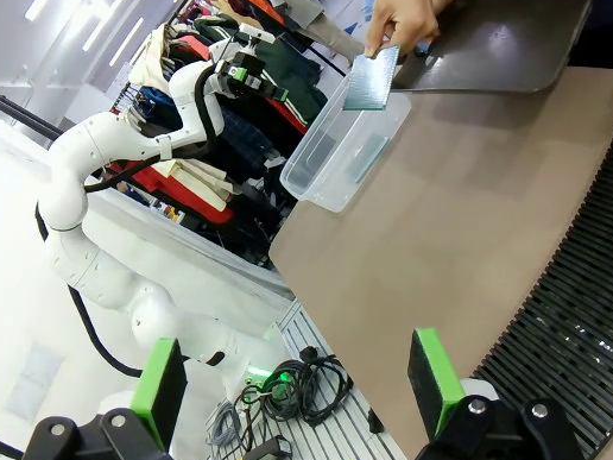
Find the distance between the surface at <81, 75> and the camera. 513.8 cm
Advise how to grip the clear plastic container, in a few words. Grip the rim gently, without squeezing hard.
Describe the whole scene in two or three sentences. A tilted view shows a brown work surface with a clear plastic container on it, a dark panel near the top, and a ridged black surface along the right side. A person's hand holds a thin, translucent bluish sheet or packet near the container. On the left stands a white robot arm with black cables, with clothes hanging on a rack behind it.
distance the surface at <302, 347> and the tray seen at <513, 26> 82.6 cm
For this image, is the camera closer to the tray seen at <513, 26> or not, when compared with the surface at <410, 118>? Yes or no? Yes
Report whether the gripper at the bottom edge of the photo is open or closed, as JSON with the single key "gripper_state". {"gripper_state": "open"}
